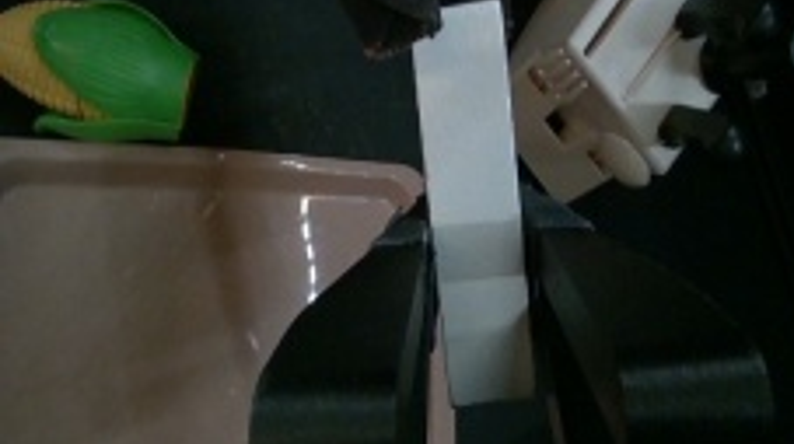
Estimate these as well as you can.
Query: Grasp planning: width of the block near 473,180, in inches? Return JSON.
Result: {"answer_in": 0.7}
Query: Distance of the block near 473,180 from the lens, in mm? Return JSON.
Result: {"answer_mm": 118}
